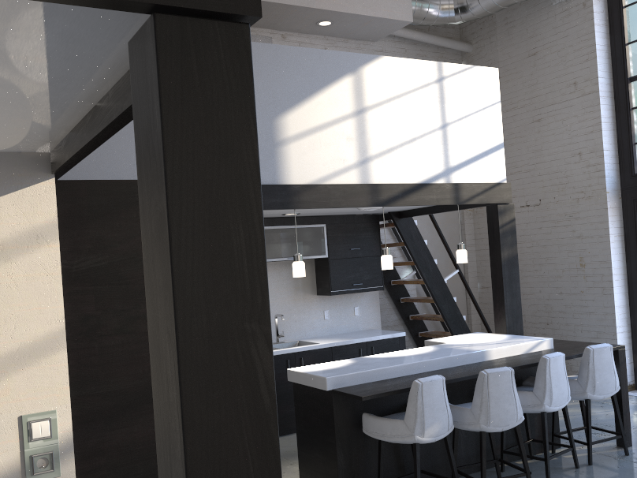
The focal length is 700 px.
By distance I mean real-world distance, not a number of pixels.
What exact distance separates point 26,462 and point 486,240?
7947 millimetres

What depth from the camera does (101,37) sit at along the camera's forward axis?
1462 mm

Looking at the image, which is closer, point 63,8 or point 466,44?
point 63,8

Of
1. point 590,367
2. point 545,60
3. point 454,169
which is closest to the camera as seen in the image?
point 590,367

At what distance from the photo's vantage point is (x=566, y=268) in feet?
28.0

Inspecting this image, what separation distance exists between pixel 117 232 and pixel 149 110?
1.91 meters

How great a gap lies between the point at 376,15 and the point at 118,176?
15.1ft

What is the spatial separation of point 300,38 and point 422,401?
18.2ft

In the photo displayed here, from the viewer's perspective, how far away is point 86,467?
283cm

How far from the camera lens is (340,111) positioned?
577 cm

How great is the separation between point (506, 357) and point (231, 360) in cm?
496

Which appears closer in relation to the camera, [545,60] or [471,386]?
[471,386]

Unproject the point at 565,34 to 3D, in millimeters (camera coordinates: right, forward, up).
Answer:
(2984, 8382, 2470)

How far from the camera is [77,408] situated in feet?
9.26

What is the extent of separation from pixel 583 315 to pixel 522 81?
3109 mm

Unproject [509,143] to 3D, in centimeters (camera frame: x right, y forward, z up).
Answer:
(255, 927, 128)

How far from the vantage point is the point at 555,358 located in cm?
526

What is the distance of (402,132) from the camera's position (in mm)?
6071

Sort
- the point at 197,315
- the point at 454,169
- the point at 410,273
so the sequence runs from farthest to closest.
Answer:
the point at 410,273 > the point at 454,169 > the point at 197,315

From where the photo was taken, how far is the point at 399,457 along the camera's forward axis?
5.17 metres

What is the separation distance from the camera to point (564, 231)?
8520 millimetres

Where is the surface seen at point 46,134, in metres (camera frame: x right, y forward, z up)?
(-0.92, 2.41, 0.35)

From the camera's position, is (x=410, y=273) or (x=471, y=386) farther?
(x=410, y=273)
